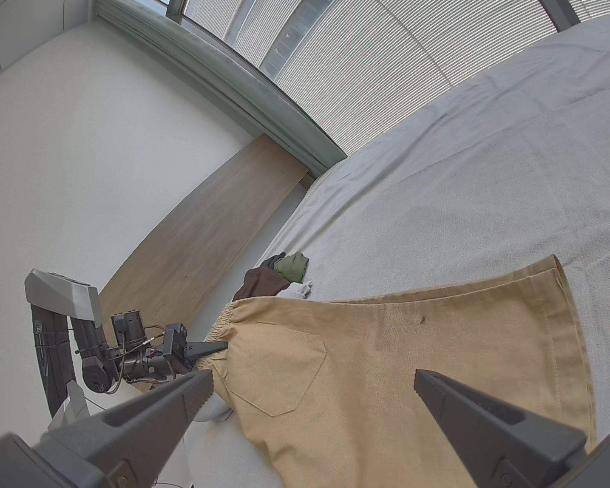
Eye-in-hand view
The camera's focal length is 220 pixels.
Say whether pixel (284, 112) is located less than 2m from the camera that shot this. Reply YES or NO. -> YES.
Say whether pixel (211, 208) is located less than 2m from the camera that shot this. Reply YES or NO. -> YES.
Say whether pixel (384, 160) is located less than 1m from the camera that shot this. Reply YES or NO. -> YES.
Say whether pixel (326, 351) is located less than 0.12m from the camera that shot this. Reply YES or NO. -> NO.
